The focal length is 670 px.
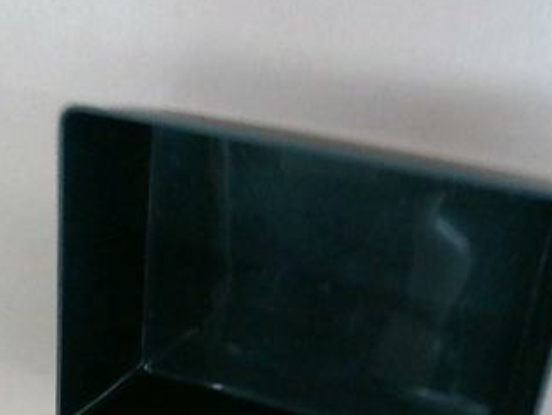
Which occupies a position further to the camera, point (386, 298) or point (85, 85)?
point (85, 85)

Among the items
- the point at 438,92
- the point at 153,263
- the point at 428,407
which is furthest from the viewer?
the point at 153,263

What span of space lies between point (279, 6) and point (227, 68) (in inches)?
2.29

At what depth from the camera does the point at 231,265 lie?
0.508 metres

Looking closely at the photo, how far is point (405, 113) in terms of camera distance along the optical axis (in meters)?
0.455

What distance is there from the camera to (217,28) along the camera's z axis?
0.492 m

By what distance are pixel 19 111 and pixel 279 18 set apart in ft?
0.767

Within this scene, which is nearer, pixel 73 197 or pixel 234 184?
pixel 73 197

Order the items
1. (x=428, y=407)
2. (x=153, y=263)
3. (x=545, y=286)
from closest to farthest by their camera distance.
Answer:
(x=545, y=286) → (x=428, y=407) → (x=153, y=263)

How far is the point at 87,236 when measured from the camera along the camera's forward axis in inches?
18.11

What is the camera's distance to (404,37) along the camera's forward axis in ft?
1.462

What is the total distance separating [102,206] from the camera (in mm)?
470

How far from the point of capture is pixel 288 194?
48.1 cm

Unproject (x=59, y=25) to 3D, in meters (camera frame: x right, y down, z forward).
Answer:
(-0.162, -0.137, 0.537)

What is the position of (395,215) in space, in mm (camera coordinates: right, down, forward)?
(83, 6, 458)

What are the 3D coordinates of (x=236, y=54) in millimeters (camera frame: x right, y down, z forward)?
(-27, -108, 491)

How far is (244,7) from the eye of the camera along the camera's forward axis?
0.481 metres

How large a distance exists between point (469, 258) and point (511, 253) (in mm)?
28

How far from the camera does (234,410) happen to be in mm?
507

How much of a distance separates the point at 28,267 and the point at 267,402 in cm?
24.2

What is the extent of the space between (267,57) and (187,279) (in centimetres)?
17.7

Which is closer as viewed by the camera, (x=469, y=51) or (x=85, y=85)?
(x=469, y=51)

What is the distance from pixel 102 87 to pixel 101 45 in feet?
0.100
